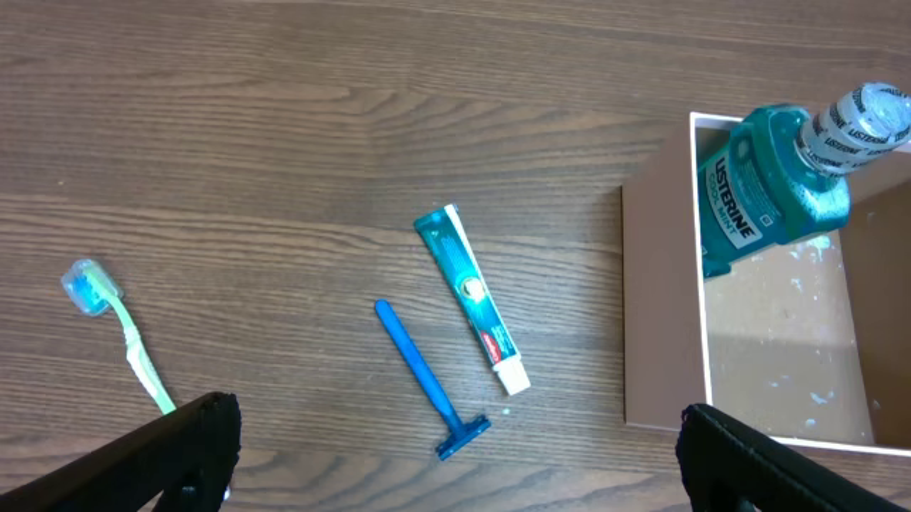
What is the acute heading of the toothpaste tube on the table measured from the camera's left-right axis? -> About 62 degrees.
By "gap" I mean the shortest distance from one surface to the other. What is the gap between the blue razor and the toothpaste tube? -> About 2.3 centimetres.
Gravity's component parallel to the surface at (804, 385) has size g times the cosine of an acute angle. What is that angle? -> About 89 degrees.
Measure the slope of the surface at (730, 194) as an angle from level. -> About 85 degrees.
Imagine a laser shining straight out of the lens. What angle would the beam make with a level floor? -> About 73 degrees.
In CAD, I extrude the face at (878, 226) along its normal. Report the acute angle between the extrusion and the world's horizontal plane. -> About 3 degrees.
